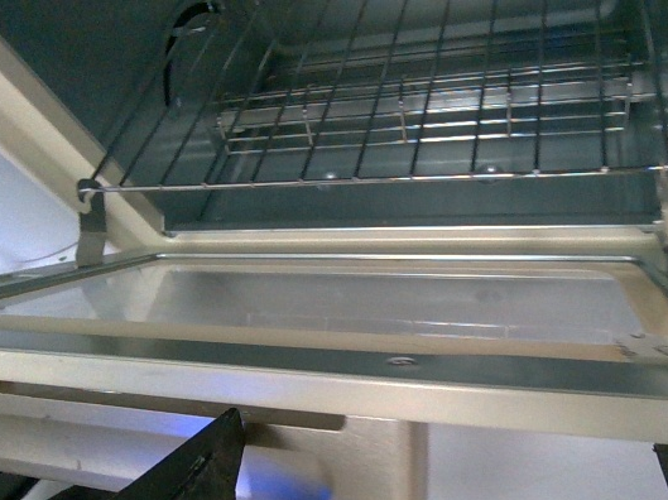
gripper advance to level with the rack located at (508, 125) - 8.7 in.
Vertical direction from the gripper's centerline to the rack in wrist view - Up.
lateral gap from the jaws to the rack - 2.1 in right.
